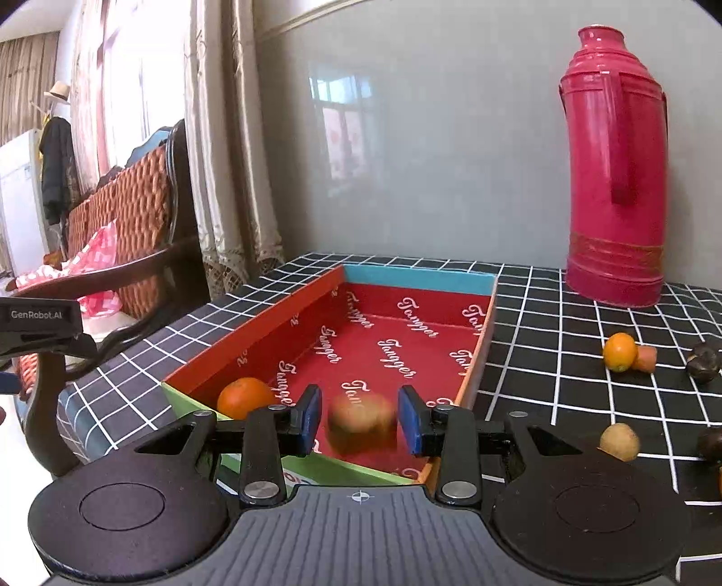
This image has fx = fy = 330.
From where the picture was taken, pixel (419,83) is about 18.9 in away.
From where the picture was taken, pixel (174,254) is about 26.8 in away.
From where the picture was taken, pixel (275,28) is about 21.9 in away.
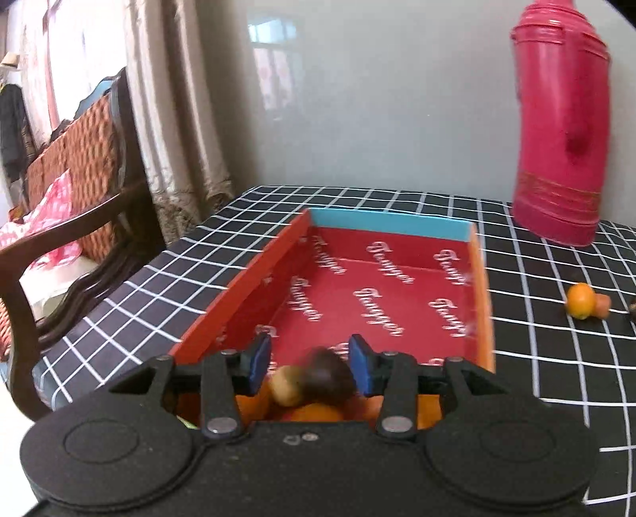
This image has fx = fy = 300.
From where the picture was taken, pixel (279,413) is about 6.6 in away.
From where the picture was taken, pixel (120,489) is about 1.3 in away.
From where the picture was taken, pixel (476,377) is about 3.2 in away.
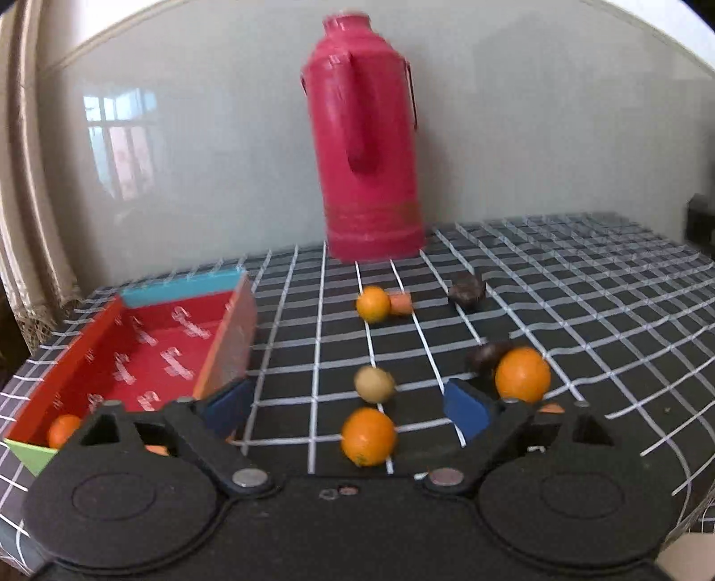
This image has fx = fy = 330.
From where the picture was taken, pixel (219,56) is about 16.9 in away.
From where the picture was taken, pixel (490,373) is about 8.7 in away.
From where the picture was taken, pixel (169,76) is about 17.0 in away.
